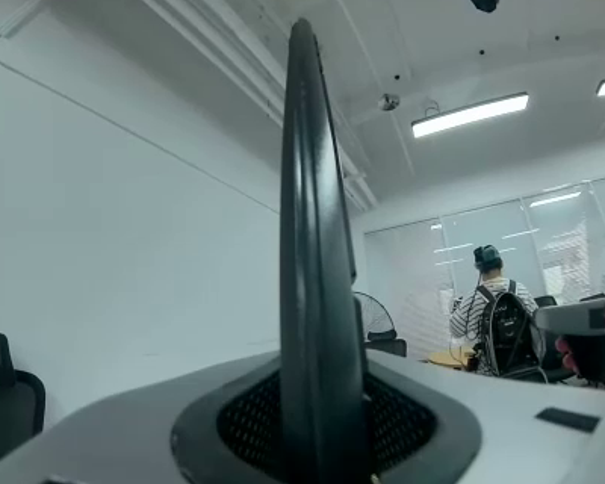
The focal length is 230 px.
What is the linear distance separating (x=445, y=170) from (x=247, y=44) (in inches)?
109.17

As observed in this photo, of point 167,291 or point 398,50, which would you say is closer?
point 167,291

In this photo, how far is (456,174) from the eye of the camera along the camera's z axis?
2.573 meters

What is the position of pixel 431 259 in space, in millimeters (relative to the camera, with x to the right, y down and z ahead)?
(1589, 227, 2562)

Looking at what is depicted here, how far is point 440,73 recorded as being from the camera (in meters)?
1.741

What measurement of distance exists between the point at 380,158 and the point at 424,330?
2.409 metres

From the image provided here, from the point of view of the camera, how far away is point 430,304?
96.40 inches

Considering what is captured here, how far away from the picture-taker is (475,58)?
1.484 meters

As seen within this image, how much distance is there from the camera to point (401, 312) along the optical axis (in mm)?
2627

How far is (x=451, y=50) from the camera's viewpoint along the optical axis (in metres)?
1.487

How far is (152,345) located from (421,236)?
9.479 ft

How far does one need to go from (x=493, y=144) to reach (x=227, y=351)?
12.136 ft

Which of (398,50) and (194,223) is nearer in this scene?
(194,223)

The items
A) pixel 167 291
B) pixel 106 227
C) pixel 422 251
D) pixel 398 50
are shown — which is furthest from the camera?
pixel 422 251

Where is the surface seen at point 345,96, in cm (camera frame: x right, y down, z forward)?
(44.4, -156.3, 214.4)

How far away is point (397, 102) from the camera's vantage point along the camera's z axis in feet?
6.673

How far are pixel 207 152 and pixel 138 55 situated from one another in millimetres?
646

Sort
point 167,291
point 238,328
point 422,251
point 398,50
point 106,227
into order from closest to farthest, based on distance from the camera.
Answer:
point 106,227 → point 167,291 → point 238,328 → point 398,50 → point 422,251

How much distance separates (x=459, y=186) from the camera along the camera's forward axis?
2.530 metres

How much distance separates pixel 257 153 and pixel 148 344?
135.2 cm

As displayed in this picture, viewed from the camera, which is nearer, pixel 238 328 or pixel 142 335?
pixel 142 335

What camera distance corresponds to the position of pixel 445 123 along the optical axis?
1.823m

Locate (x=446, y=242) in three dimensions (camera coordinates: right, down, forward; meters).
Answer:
(1.769, 0.022, 2.494)
